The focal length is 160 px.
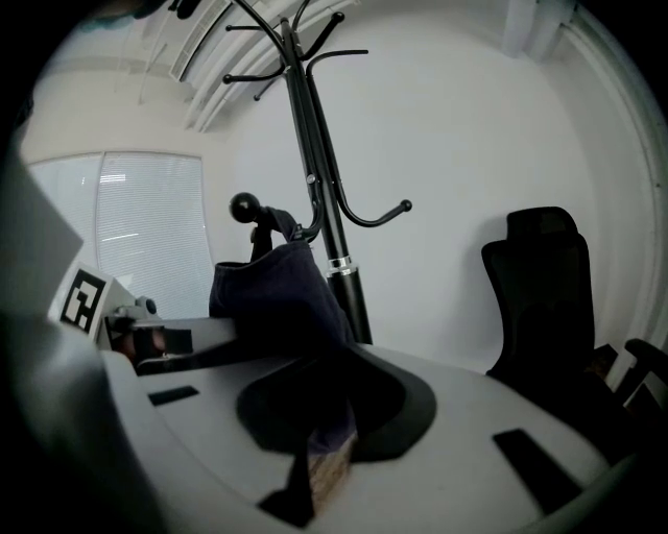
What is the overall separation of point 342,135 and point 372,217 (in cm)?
52.0

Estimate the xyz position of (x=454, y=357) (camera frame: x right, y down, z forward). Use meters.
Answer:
(0.674, 0.528, 0.699)

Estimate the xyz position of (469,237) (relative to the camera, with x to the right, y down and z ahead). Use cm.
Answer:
(60.8, -12.8, 59.1)

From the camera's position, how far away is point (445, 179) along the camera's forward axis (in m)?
0.588

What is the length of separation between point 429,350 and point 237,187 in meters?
1.959

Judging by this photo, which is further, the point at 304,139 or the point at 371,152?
the point at 371,152

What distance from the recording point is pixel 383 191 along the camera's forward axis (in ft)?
2.389

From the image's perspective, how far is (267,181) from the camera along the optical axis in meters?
1.087

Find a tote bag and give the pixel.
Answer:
(272, 292)

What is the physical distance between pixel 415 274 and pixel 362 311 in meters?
0.630

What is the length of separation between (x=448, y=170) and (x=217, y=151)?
2166 millimetres

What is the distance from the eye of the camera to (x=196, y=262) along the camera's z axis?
1.208m

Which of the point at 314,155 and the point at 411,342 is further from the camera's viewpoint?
the point at 411,342

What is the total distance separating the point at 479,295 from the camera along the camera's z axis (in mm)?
602

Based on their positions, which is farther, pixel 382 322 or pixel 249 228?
pixel 249 228

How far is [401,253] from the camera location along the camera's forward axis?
75.2cm

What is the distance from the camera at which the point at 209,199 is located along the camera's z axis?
132.1cm

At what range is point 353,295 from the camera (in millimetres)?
216
